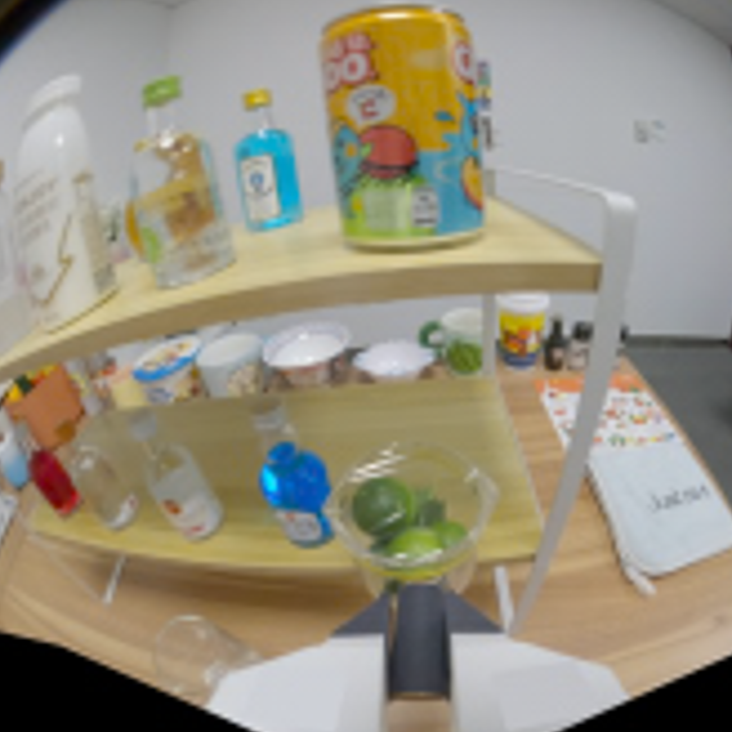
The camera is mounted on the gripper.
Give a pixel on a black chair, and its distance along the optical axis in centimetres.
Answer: This image doesn't seem to have a black chair in it.
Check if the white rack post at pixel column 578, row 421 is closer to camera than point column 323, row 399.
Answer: yes
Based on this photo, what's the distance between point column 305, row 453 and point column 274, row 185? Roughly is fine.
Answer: about 16 cm
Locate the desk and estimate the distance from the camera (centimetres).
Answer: column 644, row 609, 25 cm
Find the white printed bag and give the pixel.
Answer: column 662, row 497
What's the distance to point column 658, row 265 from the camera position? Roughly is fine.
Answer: about 178 cm
